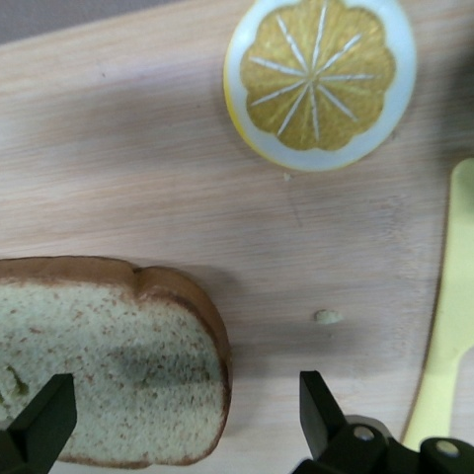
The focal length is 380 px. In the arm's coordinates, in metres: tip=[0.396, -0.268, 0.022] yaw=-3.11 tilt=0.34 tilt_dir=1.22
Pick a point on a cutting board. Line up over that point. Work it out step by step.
Cutting board: at (85, 140)
Spot straight below the gripper: (188, 377)
Error right in the picture ≈ -0.036 m
Error up in the picture ≈ 0.097 m
Picture right, in the arm's axes = (cos(yaw), sin(yaw)) = (cos(-3.11), sin(-3.11)) = (-1.000, -0.032)
Picture up, in the arm's axes = (-sin(yaw), cos(yaw)) = (0.032, -1.000)
Move = error right × picture right + error up × picture up = -0.036 × (-1.000, -0.032) + 0.097 × (0.032, -1.000) = (0.039, -0.096) m
New position = tip + move = (0.396, -0.268) + (0.039, -0.096) = (0.435, -0.364) m
Distance to move = √(0.039² + (-0.096)²) = 0.104 m
Already lined up (within 0.02 m)? 0.104 ≥ 0.02, so no
